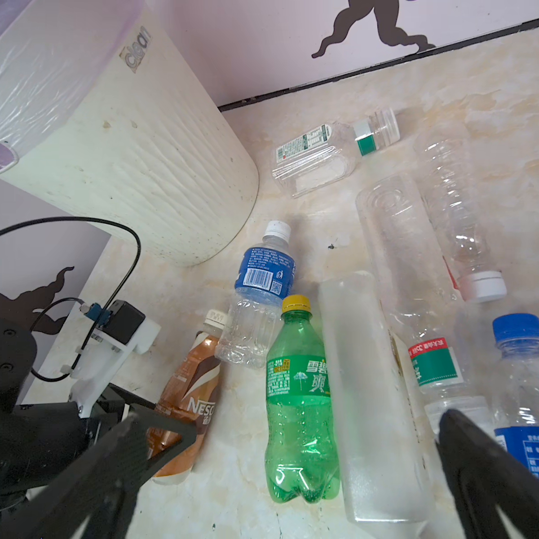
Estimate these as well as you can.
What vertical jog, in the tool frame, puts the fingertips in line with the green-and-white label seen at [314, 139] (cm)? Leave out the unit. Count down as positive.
-4.0
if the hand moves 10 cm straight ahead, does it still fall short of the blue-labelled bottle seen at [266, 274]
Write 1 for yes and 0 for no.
1
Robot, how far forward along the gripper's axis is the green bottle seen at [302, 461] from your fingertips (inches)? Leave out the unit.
3.1
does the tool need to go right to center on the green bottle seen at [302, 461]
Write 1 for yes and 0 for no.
1
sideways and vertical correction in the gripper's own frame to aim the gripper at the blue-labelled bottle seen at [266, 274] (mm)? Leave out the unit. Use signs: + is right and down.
-24, 75
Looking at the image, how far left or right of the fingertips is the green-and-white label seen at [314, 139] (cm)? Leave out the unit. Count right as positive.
3.3
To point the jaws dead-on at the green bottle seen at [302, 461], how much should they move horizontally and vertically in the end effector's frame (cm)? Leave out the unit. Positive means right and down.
1.0, 14.9
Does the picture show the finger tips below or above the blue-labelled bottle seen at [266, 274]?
below
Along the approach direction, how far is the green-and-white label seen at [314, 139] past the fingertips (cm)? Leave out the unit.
33.8
